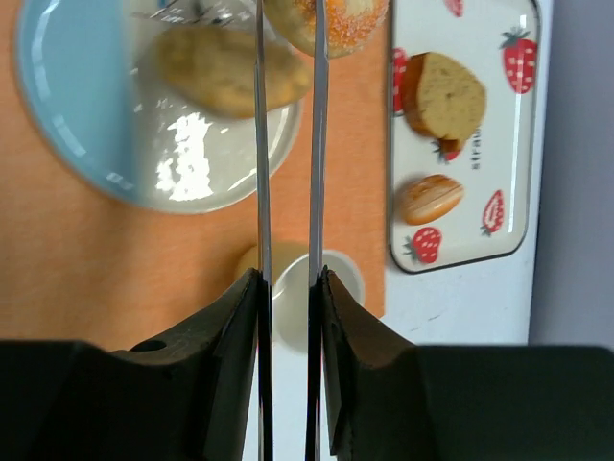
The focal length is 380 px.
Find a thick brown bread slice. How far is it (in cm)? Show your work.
Position in the image: (444, 96)
Edges: (418, 131), (462, 65)
Span in pixels = √((462 − 418)² + (131 − 65)²) = 79 px
True span ≈ 9.3 cm
Depth = focal length × true span / span in pixels = 380 × 9.3 / 79 = 44.7 cm
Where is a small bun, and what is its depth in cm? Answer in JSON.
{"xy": [355, 19], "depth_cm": 22.0}
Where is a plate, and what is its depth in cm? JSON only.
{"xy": [139, 141], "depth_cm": 28.6}
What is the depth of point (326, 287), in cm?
12.1
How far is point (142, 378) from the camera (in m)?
0.046
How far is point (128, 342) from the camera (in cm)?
30.6
